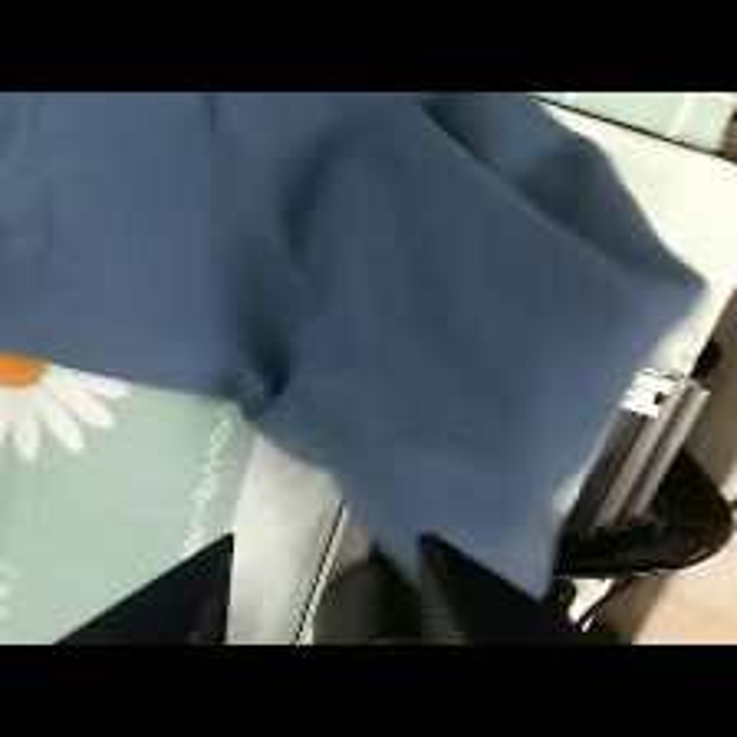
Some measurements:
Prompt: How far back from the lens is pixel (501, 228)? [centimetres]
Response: 35.7 centimetres

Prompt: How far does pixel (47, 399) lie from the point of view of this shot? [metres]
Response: 0.424 metres

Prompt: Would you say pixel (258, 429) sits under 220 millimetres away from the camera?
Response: no

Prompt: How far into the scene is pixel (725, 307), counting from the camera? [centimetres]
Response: 40.4 centimetres

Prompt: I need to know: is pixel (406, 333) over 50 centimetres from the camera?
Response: no

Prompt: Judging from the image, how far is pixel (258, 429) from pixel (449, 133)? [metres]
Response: 0.181 metres

